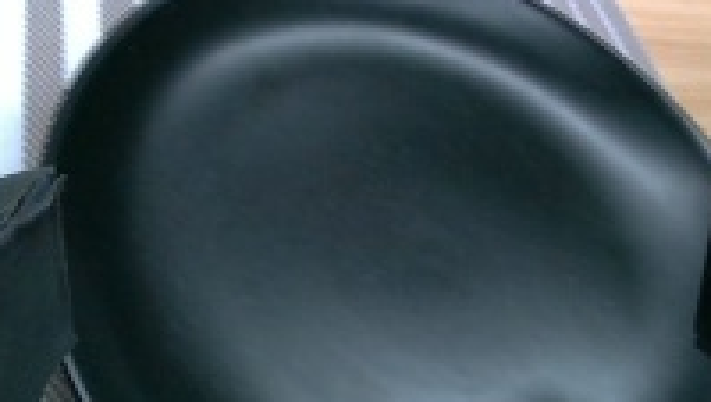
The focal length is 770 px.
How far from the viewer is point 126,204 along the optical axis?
190mm

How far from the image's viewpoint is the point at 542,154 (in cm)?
25.3

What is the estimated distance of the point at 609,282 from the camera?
0.236 metres

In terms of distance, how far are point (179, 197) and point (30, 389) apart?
120 mm

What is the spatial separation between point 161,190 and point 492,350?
0.099 metres

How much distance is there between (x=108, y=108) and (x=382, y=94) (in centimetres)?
8.9

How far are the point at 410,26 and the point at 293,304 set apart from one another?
10.9cm

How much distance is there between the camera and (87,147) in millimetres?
185

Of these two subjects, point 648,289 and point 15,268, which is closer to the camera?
point 15,268

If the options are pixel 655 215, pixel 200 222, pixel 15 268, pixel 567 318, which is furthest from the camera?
pixel 655 215

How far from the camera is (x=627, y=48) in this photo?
319 mm

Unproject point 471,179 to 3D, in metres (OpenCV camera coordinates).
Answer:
(0.035, -0.007, 0.240)

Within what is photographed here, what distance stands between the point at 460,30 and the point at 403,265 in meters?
0.090

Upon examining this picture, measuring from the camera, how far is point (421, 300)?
215 mm

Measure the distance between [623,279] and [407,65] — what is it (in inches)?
3.72

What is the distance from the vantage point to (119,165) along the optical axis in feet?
0.630

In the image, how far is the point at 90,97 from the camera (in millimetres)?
188

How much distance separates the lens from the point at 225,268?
0.645 feet

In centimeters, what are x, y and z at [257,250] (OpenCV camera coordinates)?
(-2.6, 1.3, 20.3)

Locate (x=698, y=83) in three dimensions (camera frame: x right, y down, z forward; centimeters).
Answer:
(14.1, -4.9, 32.2)

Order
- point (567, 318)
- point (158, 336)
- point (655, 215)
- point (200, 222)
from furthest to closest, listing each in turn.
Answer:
point (655, 215)
point (567, 318)
point (200, 222)
point (158, 336)

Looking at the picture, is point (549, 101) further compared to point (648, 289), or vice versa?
point (549, 101)

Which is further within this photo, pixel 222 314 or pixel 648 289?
pixel 648 289
